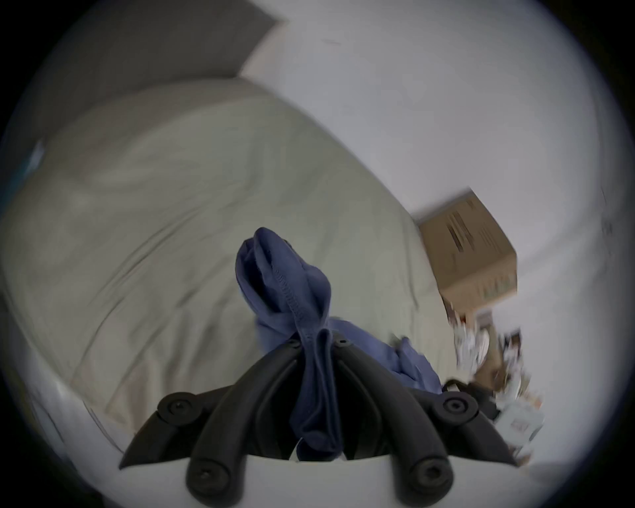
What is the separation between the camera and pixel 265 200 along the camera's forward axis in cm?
35.3

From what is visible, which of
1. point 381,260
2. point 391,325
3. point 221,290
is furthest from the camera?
point 381,260

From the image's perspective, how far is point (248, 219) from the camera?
12.03 inches

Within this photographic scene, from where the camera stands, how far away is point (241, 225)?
291 mm

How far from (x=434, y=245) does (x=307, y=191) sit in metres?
0.979

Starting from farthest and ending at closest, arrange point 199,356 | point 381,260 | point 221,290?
point 381,260 → point 221,290 → point 199,356

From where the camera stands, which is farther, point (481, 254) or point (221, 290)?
point (481, 254)

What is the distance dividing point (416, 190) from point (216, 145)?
3.755 ft

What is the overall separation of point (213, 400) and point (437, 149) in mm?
1264

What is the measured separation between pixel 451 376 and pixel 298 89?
4.901 feet

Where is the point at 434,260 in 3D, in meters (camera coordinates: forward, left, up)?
(1.009, -0.709, -0.032)

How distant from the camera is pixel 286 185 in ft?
1.392

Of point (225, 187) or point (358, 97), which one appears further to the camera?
point (358, 97)

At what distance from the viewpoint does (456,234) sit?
0.944 meters

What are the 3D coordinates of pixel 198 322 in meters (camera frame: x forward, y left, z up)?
(0.183, 0.139, -0.080)

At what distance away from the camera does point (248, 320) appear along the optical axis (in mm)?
227

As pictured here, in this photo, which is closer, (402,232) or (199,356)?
(199,356)

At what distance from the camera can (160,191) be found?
0.695 ft

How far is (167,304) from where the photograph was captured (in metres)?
0.167

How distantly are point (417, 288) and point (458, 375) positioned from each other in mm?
501

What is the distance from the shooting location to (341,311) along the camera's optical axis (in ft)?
1.120

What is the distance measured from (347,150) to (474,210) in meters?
0.872

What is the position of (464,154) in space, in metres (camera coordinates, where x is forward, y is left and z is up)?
(0.801, -0.884, 0.607)
